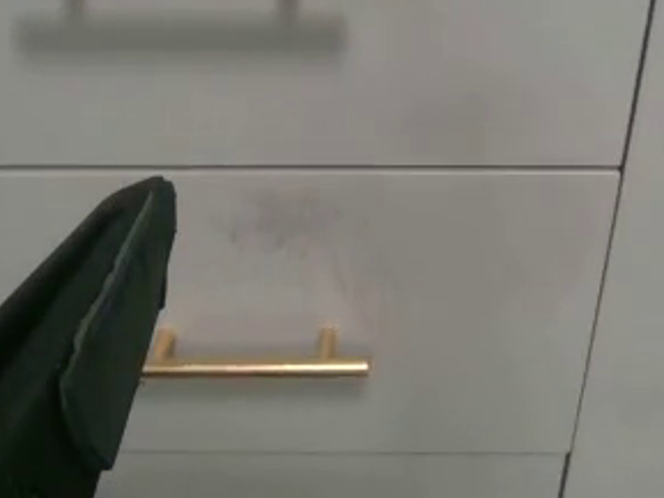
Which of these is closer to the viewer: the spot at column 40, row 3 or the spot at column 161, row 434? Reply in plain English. The spot at column 40, row 3.
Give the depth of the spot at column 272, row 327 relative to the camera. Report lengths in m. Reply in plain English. Maybe 0.454 metres.
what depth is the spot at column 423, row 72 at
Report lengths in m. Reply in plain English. The depth is 0.339 metres.
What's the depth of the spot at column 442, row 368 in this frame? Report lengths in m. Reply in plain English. Looks like 0.471 metres.
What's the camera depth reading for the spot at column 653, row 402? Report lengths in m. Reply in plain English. Estimated at 0.486 metres.
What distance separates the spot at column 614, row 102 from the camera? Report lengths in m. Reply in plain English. I'd estimate 0.342 metres.
